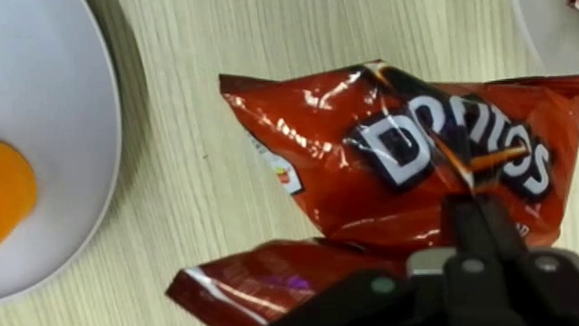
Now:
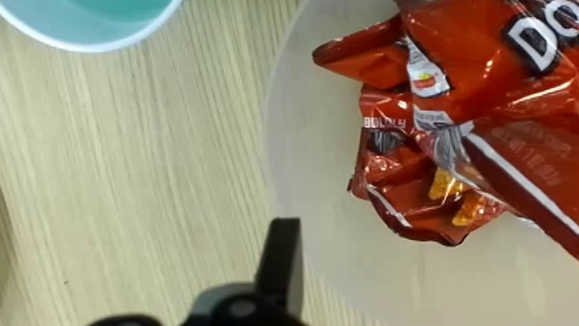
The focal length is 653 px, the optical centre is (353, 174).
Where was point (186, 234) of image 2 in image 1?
hidden
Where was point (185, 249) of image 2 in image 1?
hidden
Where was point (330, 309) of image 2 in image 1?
hidden
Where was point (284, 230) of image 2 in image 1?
on the gripper
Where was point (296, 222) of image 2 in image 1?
on the gripper
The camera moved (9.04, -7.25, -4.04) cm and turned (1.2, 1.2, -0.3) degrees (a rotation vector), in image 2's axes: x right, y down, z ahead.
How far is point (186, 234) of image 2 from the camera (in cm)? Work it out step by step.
In image 1: hidden, so can't triangulate
Depth ≈ 39.9 cm
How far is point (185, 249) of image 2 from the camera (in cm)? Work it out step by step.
In image 1: hidden, so can't triangulate
Depth ≈ 40.3 cm
